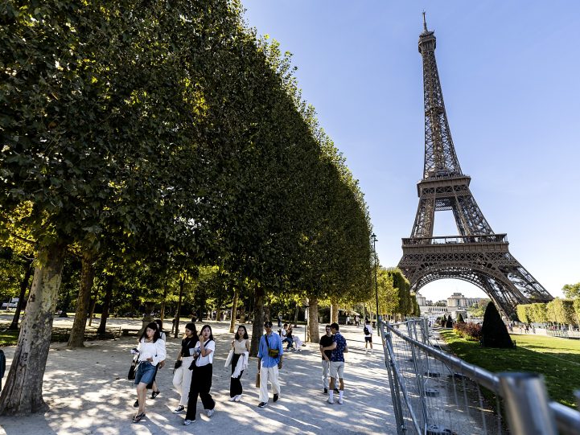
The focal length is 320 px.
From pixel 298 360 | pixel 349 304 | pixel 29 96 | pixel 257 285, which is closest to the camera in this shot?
pixel 29 96

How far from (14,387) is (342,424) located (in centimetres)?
740

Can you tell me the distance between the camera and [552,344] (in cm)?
2684

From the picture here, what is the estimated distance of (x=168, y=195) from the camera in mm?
8487

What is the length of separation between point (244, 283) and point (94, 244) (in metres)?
8.31

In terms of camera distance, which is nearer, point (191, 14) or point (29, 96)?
point (29, 96)

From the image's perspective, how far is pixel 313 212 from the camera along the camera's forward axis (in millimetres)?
16002

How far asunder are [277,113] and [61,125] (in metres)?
8.65

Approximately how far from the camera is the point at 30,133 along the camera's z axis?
20.8ft

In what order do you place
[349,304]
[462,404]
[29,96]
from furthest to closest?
[349,304] > [29,96] > [462,404]

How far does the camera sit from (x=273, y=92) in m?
14.1

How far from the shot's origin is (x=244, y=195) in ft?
38.1

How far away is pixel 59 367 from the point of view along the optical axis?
471 inches

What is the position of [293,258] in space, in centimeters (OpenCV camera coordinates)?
(14, 181, 1423)

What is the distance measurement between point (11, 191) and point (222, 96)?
7130 millimetres

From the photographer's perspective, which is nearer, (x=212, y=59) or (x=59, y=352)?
(x=212, y=59)

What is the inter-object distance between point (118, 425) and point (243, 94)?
10680 millimetres

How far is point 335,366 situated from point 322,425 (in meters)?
2.30

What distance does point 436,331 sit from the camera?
4713 cm

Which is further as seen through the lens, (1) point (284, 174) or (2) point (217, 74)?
(1) point (284, 174)

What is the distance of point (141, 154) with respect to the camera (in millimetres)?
7638

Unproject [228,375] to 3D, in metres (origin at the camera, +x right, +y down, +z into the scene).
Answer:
(-2.39, 6.07, 12.42)

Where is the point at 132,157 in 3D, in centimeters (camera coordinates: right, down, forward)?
(-365, -140, 746)
